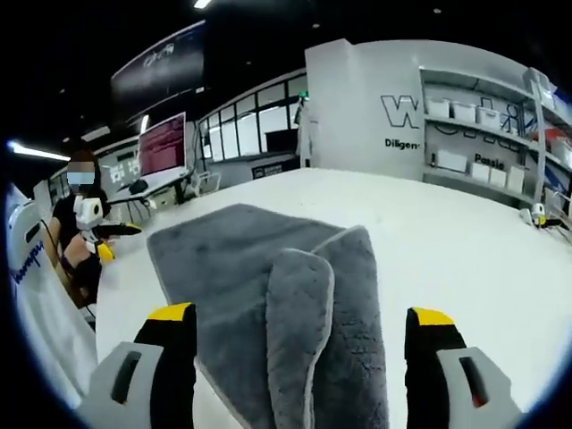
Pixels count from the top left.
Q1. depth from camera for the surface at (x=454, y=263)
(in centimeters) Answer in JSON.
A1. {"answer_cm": 24.7}

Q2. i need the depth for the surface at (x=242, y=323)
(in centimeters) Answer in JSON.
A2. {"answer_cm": 19.2}

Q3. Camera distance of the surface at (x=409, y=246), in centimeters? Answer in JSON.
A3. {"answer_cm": 31.5}

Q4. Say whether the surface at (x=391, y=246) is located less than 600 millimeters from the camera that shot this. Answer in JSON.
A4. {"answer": true}

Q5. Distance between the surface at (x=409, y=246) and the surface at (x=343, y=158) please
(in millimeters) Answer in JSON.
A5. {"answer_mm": 2545}

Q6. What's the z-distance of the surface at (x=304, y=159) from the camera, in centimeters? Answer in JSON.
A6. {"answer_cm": 261.9}

